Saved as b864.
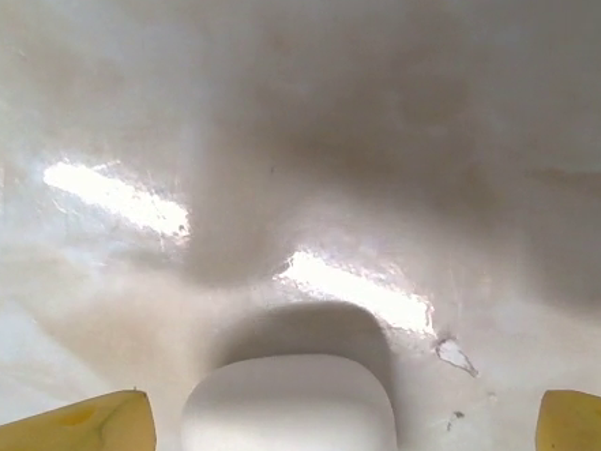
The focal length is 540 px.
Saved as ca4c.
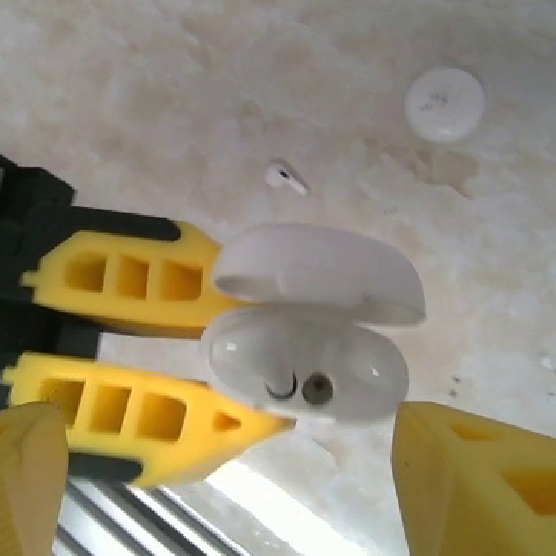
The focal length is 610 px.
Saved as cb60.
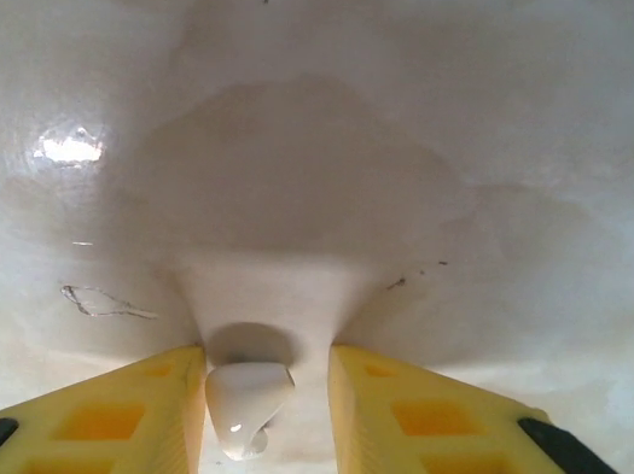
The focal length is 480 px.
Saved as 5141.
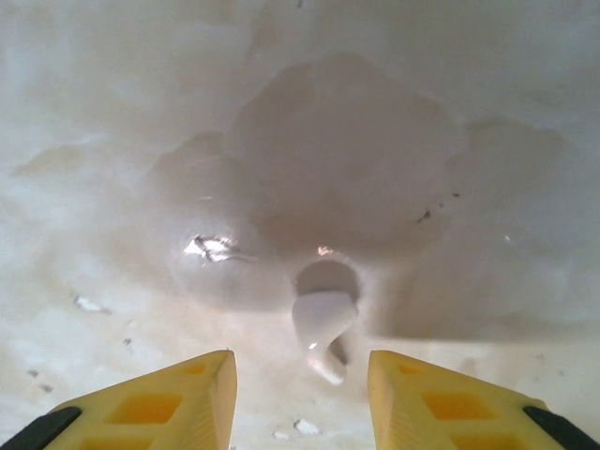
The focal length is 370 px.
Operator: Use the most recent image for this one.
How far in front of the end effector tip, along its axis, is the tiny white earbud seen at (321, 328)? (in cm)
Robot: roughly 0.8 cm
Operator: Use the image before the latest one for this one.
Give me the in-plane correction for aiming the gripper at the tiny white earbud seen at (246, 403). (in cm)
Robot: left by 0.4 cm; down by 0.2 cm
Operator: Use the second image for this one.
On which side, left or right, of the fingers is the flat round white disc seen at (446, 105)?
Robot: right
